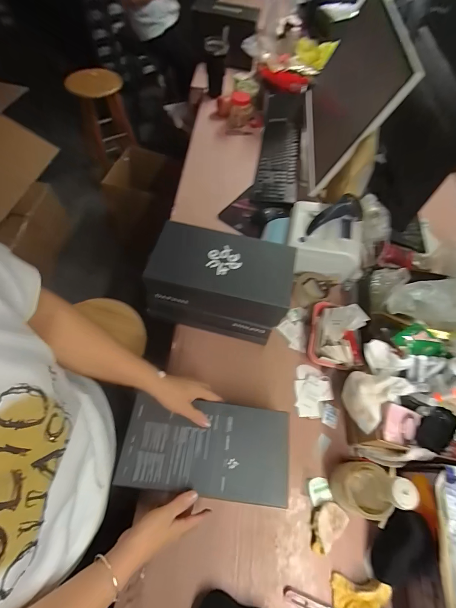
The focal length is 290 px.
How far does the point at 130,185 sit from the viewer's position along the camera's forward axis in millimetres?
1375

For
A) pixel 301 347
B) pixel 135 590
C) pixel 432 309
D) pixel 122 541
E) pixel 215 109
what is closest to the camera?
pixel 122 541

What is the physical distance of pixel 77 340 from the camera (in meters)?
0.42

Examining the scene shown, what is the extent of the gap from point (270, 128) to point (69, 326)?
111.0 centimetres

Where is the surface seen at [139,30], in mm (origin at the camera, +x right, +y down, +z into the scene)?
(-473, -1466, 1553)

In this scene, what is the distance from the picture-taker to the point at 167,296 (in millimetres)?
629

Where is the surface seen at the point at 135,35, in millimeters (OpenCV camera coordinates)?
(-513, -1483, 1602)

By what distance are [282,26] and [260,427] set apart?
1657 mm

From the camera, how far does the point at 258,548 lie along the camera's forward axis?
1.706 feet

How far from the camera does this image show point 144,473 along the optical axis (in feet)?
1.60

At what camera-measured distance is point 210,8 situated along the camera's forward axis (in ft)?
3.63

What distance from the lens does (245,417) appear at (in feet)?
1.76

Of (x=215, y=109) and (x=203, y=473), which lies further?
(x=215, y=109)

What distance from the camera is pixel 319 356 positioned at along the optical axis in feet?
2.10

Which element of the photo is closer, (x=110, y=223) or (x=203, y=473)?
(x=203, y=473)

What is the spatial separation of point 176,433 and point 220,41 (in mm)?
1313

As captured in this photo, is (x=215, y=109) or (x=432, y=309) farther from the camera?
(x=215, y=109)

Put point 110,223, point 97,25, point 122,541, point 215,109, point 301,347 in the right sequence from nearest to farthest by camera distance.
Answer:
point 122,541, point 301,347, point 215,109, point 110,223, point 97,25

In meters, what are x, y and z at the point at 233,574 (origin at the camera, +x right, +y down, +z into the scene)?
(0.009, 0.468, 0.502)

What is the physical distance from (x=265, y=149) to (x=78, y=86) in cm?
96.5

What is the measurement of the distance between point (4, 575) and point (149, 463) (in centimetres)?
29.3

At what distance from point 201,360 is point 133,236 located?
1.02 meters

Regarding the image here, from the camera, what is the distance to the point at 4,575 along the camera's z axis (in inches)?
8.44
